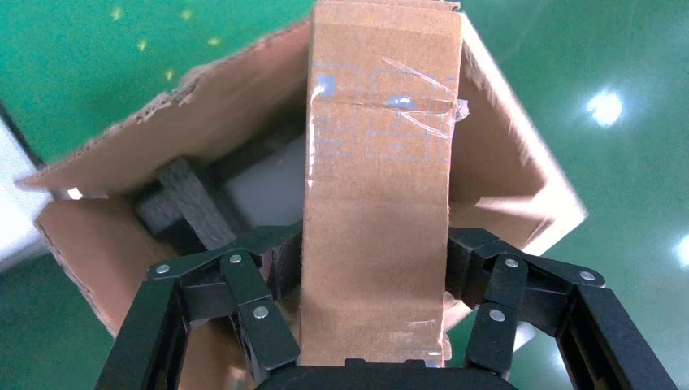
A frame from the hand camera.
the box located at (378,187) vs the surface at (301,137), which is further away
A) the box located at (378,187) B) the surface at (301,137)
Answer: B
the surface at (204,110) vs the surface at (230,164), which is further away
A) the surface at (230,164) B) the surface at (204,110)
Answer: A
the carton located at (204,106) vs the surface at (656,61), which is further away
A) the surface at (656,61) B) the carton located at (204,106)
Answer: A
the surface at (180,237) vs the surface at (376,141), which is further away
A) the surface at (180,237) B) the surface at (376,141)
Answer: A
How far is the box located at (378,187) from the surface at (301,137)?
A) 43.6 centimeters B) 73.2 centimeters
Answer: A
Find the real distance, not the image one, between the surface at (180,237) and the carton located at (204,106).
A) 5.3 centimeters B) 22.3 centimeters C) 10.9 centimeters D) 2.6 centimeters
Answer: B
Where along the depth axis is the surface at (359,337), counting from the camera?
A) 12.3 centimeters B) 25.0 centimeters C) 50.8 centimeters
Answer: A
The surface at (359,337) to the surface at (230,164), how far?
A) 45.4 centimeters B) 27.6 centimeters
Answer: A
